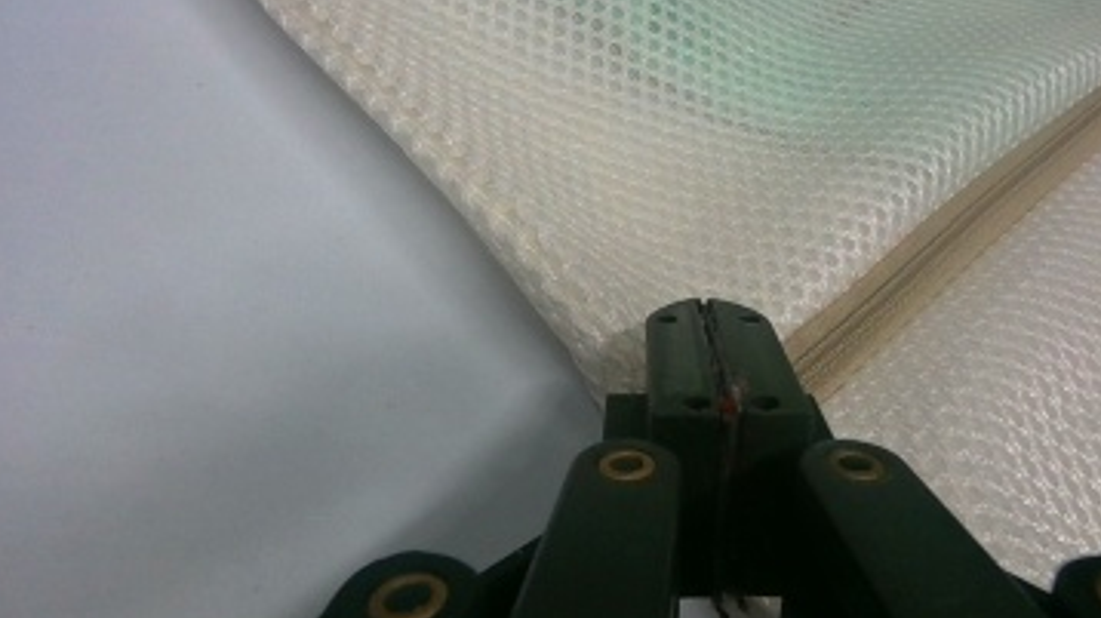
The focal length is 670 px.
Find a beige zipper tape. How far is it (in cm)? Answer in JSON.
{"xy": [838, 342], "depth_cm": 11.0}
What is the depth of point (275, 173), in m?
0.113
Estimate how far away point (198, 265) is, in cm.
10.3
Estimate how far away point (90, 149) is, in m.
0.106
